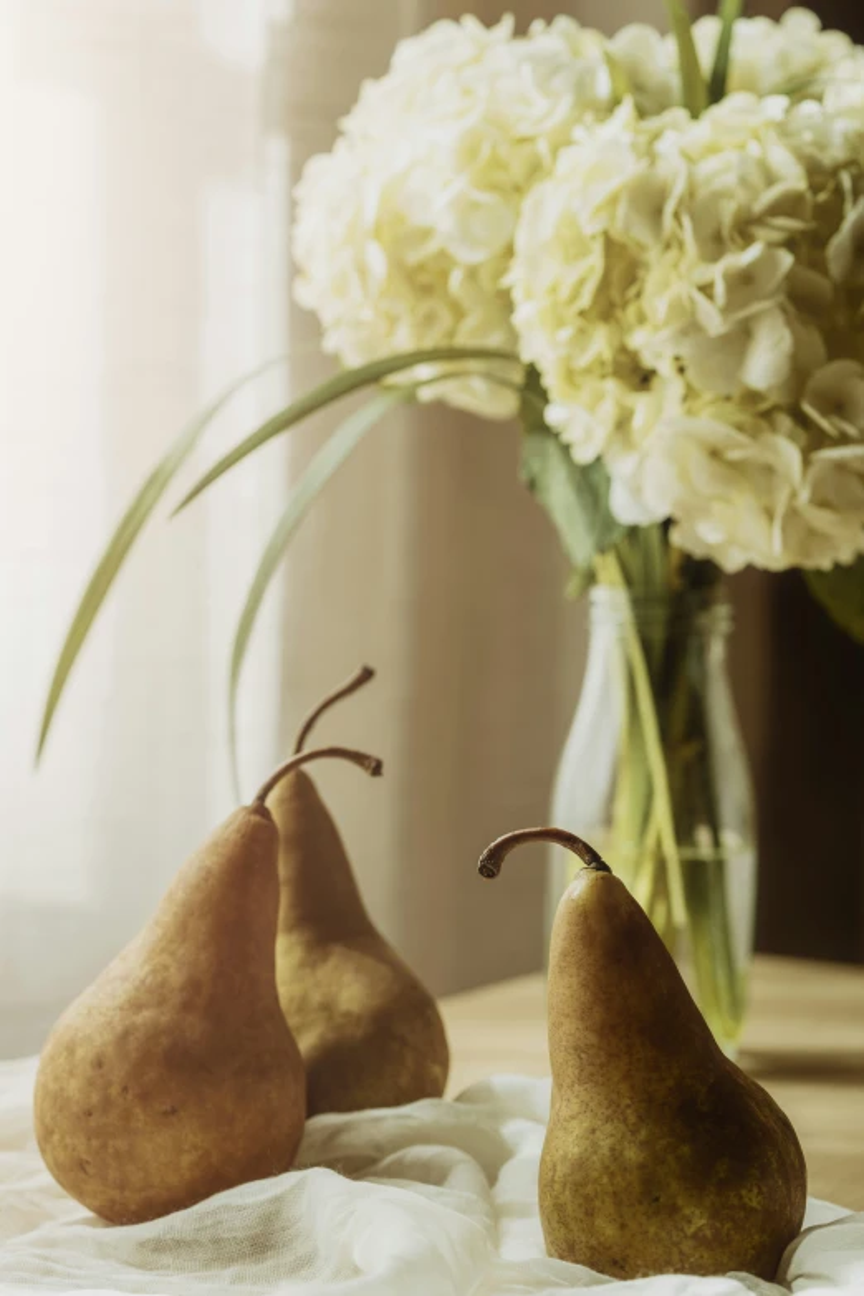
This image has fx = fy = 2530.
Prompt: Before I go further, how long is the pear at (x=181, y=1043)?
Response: Approx. 13.7 centimeters

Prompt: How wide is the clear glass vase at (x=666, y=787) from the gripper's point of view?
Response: Approx. 6.9 centimeters

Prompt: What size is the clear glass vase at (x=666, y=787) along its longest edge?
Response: Approx. 16.4 centimeters

